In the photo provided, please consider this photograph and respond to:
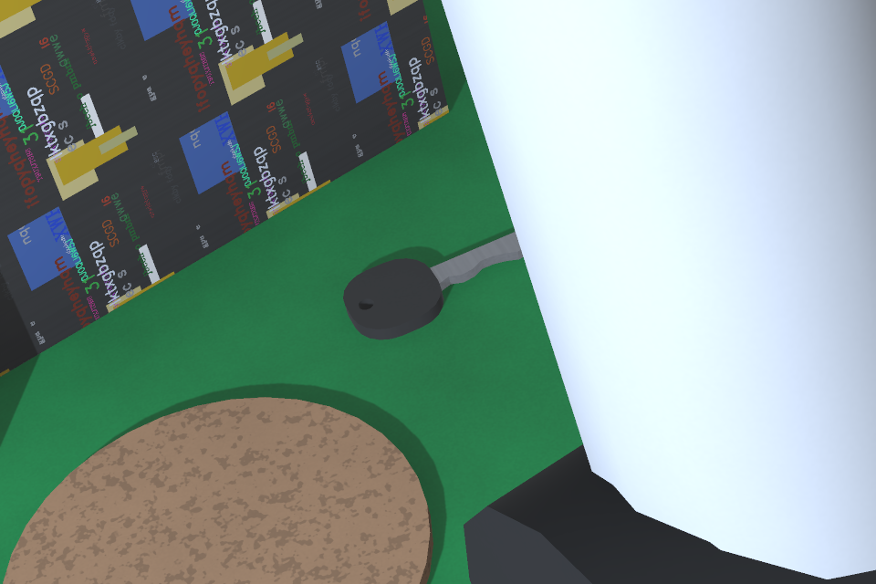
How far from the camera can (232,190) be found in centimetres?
55.8

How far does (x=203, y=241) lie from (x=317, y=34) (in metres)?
0.06

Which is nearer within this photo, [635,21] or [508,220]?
[635,21]

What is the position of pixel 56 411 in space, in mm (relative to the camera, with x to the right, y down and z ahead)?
(-97, 30, 532)

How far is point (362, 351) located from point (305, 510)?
0.181ft

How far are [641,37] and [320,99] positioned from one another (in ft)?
1.11

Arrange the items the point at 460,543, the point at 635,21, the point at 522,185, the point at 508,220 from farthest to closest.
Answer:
1. the point at 508,220
2. the point at 460,543
3. the point at 522,185
4. the point at 635,21

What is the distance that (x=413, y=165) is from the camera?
57.6 cm

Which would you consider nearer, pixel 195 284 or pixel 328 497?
pixel 328 497

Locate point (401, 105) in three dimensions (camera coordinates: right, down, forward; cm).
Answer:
(-1.0, -5.1, 57.8)

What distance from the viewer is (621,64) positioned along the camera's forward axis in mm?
228

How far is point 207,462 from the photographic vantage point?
0.50m

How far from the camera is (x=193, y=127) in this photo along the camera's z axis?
1.772ft

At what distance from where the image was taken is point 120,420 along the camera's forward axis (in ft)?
1.72

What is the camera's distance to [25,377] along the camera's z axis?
543mm

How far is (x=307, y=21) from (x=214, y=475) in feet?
0.41

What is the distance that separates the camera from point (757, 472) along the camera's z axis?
0.850 ft
